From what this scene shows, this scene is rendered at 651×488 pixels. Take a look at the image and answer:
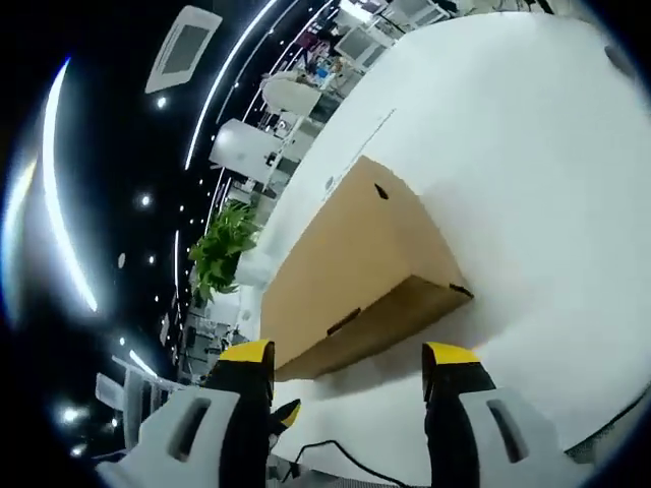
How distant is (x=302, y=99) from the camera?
2036 millimetres

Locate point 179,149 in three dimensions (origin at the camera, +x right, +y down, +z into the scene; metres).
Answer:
(-2.939, -1.785, 2.716)

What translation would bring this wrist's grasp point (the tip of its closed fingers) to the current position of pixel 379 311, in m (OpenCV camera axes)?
(0.013, -0.015, 0.004)

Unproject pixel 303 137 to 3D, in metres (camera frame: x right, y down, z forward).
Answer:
(-0.553, -1.589, 2.738)

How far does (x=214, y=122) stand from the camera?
356.5 centimetres

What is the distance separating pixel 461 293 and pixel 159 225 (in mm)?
4921

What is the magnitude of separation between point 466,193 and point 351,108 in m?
0.670

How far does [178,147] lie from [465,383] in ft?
14.226

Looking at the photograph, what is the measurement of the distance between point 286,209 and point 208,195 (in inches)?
212.19

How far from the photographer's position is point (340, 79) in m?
2.165

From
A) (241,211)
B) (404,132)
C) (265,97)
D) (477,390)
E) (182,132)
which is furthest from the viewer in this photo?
(182,132)

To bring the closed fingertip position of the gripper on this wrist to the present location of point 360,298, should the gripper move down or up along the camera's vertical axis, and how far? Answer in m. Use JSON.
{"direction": "up", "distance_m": 0.024}

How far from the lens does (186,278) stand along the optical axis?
189.07 inches

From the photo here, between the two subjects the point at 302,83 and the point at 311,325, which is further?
the point at 302,83

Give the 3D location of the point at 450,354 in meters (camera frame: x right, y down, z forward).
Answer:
(0.052, 0.051, 0.085)

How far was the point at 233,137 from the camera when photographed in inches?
167.21

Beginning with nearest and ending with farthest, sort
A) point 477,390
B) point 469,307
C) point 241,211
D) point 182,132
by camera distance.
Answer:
1. point 477,390
2. point 469,307
3. point 241,211
4. point 182,132

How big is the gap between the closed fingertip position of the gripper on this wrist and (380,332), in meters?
0.044

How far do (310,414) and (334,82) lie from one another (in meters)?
3.143

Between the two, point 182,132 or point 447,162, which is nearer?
point 447,162

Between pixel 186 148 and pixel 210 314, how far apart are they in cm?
353.6

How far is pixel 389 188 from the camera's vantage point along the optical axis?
17.7 cm

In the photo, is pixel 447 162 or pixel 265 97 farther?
pixel 265 97

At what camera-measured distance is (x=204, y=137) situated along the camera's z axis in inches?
140.52

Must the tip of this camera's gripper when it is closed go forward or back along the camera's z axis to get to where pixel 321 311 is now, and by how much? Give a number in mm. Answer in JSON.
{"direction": "forward", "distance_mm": 33}

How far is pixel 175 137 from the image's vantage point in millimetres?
2374

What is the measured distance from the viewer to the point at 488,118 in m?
0.172
